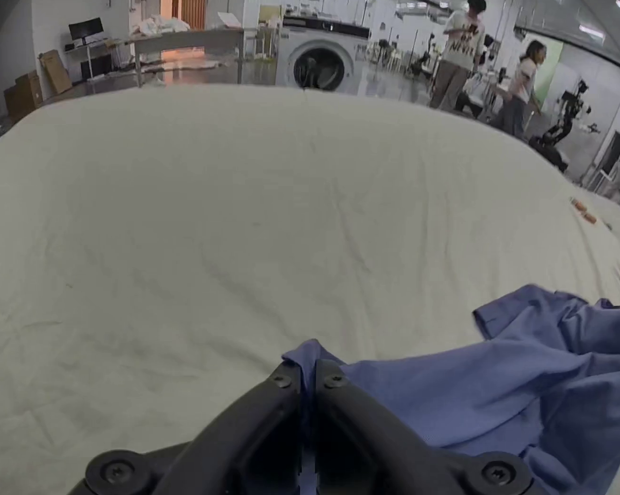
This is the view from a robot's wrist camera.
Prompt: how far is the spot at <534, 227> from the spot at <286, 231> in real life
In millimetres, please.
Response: 436 millimetres

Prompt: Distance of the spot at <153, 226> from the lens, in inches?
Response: The camera is 9.9 inches from the spot at <153, 226>.

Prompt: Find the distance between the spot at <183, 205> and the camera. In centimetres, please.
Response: About 28.0 centimetres.

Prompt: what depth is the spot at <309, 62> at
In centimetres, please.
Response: Approximately 158.0 centimetres.

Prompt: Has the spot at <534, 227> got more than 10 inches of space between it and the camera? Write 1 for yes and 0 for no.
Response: 1

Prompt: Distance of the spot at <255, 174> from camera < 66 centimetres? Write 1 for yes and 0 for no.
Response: 1

